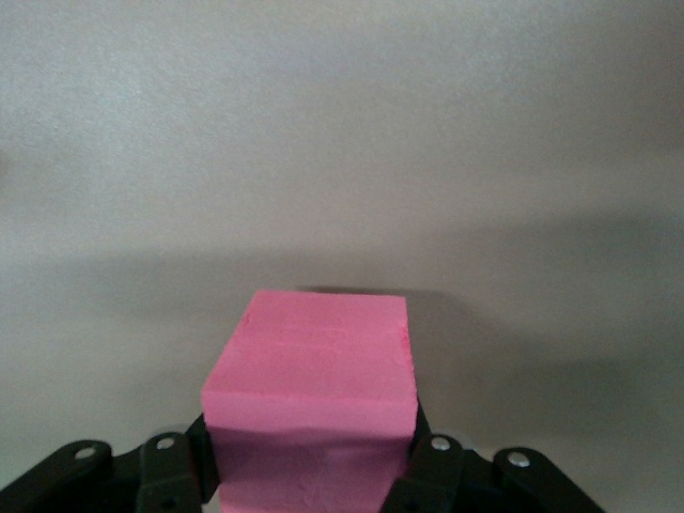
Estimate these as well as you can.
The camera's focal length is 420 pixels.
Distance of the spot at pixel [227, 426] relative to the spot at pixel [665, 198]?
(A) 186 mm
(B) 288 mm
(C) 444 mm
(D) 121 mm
(A)
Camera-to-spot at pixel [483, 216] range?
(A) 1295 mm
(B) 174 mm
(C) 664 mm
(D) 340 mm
(B)
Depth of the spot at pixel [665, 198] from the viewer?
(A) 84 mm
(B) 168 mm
(B)
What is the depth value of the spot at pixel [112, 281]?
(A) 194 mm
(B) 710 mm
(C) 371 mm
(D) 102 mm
(A)
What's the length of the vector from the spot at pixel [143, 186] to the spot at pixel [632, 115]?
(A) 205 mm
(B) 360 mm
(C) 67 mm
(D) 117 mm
(A)
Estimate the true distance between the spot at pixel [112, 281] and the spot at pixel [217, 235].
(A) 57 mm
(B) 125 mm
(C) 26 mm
(A)
